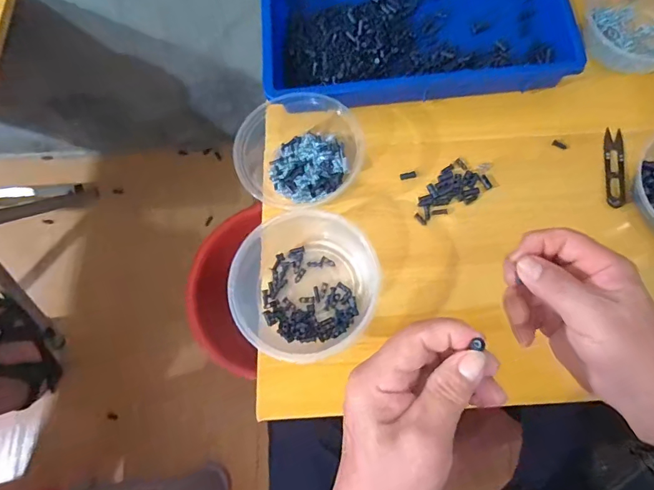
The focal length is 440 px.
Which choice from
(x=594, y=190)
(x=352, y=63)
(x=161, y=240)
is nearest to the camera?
(x=594, y=190)

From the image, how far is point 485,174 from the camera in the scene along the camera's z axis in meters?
0.490

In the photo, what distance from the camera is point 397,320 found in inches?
17.11

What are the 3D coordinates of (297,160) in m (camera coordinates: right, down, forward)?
(-0.032, -0.100, 0.519)

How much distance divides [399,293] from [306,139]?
0.695 ft

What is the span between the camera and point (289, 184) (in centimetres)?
51.4

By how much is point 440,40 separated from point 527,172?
207 millimetres

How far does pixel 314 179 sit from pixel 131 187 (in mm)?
775

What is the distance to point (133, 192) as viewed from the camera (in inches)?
44.37

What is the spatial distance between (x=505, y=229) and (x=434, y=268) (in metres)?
0.092

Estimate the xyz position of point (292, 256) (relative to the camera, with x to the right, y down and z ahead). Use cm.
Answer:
(-3.6, 1.1, 49.5)

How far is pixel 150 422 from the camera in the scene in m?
1.004

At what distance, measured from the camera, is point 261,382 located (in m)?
0.469

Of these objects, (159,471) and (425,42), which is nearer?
(425,42)

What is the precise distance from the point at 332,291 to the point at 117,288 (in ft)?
2.475

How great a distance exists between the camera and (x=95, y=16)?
2.421 feet

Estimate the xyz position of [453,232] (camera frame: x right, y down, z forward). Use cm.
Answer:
(14.3, -1.4, 48.4)

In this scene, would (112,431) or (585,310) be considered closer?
(585,310)

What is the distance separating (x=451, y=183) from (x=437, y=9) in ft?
0.814

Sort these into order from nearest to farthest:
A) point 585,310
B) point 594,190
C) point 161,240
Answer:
point 585,310 < point 594,190 < point 161,240

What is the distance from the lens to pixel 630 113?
49.7 cm

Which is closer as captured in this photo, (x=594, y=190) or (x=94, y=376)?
(x=594, y=190)

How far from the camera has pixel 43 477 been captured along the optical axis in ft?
3.253
